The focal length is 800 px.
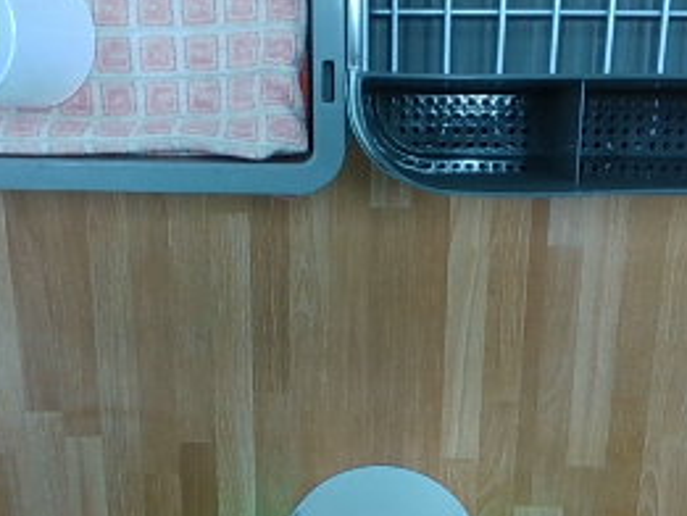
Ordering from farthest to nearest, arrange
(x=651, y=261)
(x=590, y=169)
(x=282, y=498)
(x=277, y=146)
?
1. (x=282, y=498)
2. (x=651, y=261)
3. (x=590, y=169)
4. (x=277, y=146)

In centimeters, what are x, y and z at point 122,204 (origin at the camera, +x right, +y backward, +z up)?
(-14.6, -54.0, 3.6)

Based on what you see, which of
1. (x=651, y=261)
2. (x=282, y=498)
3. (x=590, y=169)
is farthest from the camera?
(x=282, y=498)

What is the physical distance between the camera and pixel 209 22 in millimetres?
417

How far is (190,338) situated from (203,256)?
0.060m

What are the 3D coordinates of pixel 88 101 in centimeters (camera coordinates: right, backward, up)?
(-13.3, -42.8, 8.2)

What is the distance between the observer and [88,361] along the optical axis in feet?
1.878

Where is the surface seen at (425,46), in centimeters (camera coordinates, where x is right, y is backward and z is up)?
(4.8, -47.1, 12.4)

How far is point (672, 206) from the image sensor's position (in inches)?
20.62

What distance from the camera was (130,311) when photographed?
0.561m

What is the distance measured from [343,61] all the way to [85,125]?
0.138 meters

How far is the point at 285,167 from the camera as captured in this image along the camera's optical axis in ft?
1.343

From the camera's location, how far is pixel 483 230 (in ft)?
1.751

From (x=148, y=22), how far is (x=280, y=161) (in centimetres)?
9.7

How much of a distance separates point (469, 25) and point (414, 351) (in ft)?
0.729

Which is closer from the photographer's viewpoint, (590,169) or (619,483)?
(590,169)

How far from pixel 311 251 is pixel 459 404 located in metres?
0.152

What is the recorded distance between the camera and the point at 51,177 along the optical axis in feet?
1.367

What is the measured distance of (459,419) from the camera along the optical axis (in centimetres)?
57.3

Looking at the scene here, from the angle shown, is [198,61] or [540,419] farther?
[540,419]

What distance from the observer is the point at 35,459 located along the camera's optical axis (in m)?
0.597

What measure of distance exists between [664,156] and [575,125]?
0.387 feet
